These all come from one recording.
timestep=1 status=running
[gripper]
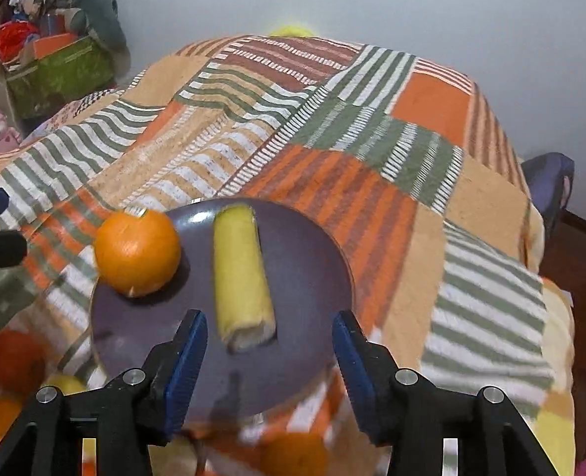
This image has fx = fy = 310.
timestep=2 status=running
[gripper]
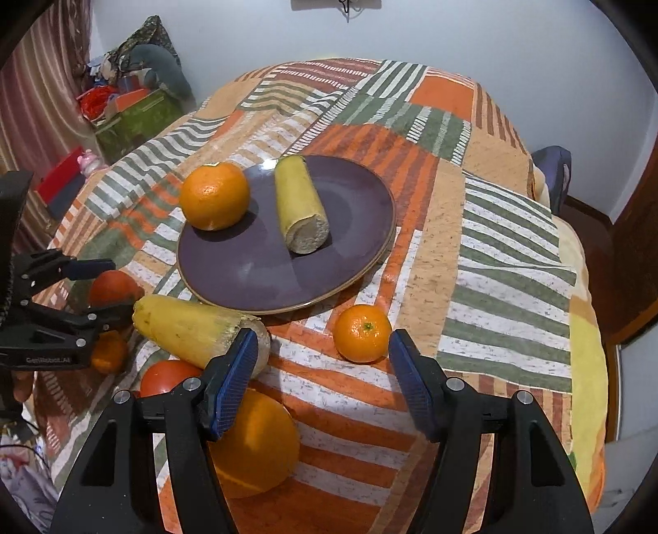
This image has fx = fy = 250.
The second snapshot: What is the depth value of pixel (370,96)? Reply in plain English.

About 14.3 inches from the camera.

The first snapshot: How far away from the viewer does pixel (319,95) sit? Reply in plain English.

It's about 15.4 inches away.

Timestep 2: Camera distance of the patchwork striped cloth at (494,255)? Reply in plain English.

The depth is 7.0 inches.

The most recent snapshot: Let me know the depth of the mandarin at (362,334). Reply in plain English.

Somewhere near 5.2 inches.

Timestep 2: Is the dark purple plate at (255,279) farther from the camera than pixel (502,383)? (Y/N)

Y

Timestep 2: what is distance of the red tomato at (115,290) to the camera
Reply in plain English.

6.1 inches, roughly.

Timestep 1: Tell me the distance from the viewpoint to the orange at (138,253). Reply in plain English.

It's 7.2 inches away.

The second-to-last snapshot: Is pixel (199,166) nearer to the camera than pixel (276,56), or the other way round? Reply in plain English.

Pixel (199,166) is closest.

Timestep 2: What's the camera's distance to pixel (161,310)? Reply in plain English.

That's 5.2 inches.

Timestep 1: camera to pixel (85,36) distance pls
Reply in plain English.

Its depth is about 38.6 inches.

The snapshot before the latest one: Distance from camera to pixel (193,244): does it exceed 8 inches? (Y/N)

Y

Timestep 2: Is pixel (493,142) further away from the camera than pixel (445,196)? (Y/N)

Y

